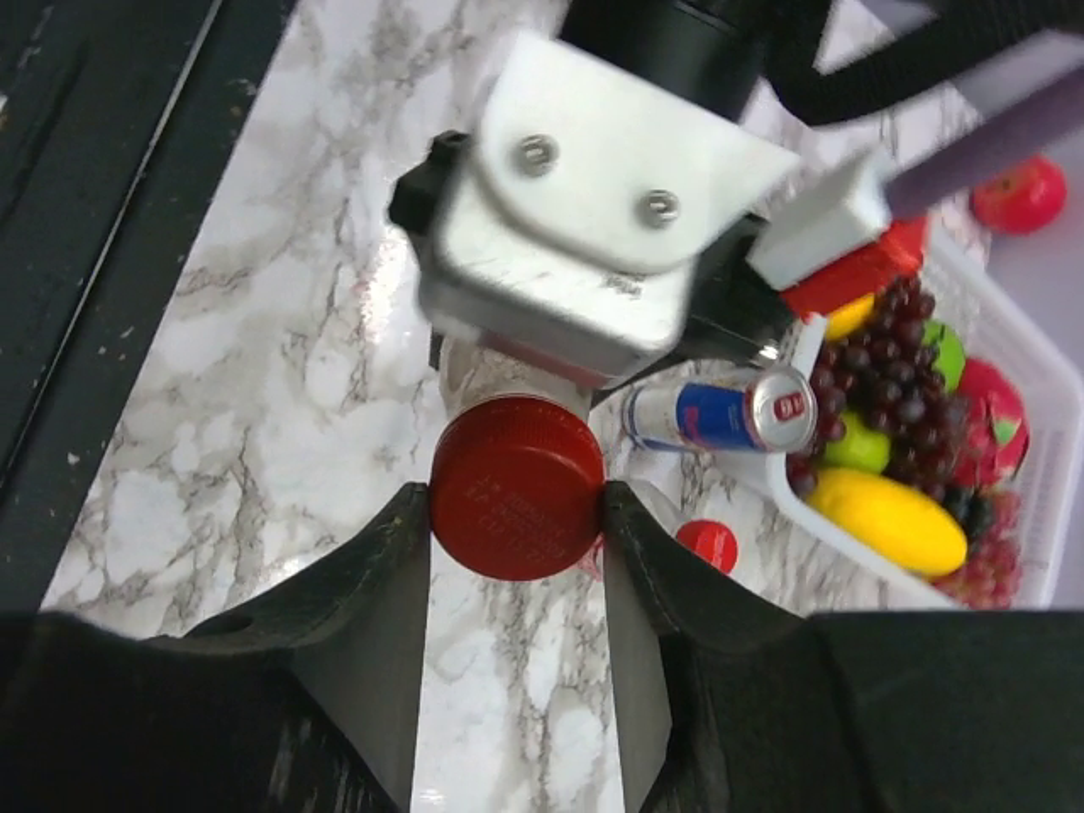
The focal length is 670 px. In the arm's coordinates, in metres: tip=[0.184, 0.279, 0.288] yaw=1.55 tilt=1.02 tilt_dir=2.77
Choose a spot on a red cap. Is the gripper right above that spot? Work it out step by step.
Red cap: at (517, 478)
Spot straight below the gripper: (519, 497)
Error right in the image ~ -0.004 m
Error up in the image ~ 0.004 m
Image right, in the arm's axes = (cos(yaw), sin(yaw)) = (cos(1.55), sin(1.55)) = (0.021, 1.000)
Image up, in the arm's axes = (-sin(yaw), cos(yaw)) = (-1.000, 0.021)
Move = error right * image right + error up * image up = -0.004 * (0.021, 1.000) + 0.004 * (-1.000, 0.021) = (-0.004, -0.004) m
Goal = tip + move = (0.184, 0.279) + (-0.004, -0.004) = (0.180, 0.275) m
Length of the move = sqrt((-0.004)**2 + (-0.004)**2) = 0.006 m
Lined up (within 0.02 m)? 0.006 < 0.02, so yes
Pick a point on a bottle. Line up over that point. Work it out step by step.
Bottle: at (705, 537)
Spot straight below the gripper: (519, 497)
Error right in the image ~ 0.158 m
Error up in the image ~ -0.034 m
Image right, in the arm's axes = (cos(yaw), sin(yaw)) = (cos(1.55), sin(1.55)) = (0.021, 1.000)
Image up, in the arm's axes = (-sin(yaw), cos(yaw)) = (-1.000, 0.021)
Move = error right * image right + error up * image up = 0.158 * (0.021, 1.000) + (-0.034) * (-1.000, 0.021) = (0.037, 0.157) m
Goal = tip + move = (0.184, 0.279) + (0.037, 0.157) = (0.221, 0.436) m
Length of the move = sqrt(0.037**2 + 0.157**2) = 0.161 m
Lined up already (within 0.02 m)? 0.161 >= 0.02, so no
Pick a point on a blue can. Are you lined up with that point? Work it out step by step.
Blue can: at (742, 410)
Spot straight below the gripper: (519, 497)
Error right in the image ~ 0.214 m
Error up in the image ~ 0.030 m
Image right, in the arm's axes = (cos(yaw), sin(yaw)) = (cos(1.55), sin(1.55)) = (0.021, 1.000)
Image up, in the arm's axes = (-sin(yaw), cos(yaw)) = (-1.000, 0.021)
Move = error right * image right + error up * image up = 0.214 * (0.021, 1.000) + 0.030 * (-1.000, 0.021) = (-0.026, 0.215) m
Goal = tip + move = (0.184, 0.279) + (-0.026, 0.215) = (0.158, 0.494) m
Length of the move = sqrt((-0.026)**2 + 0.215**2) = 0.217 m
Lined up (within 0.02 m)? 0.217 >= 0.02, so no
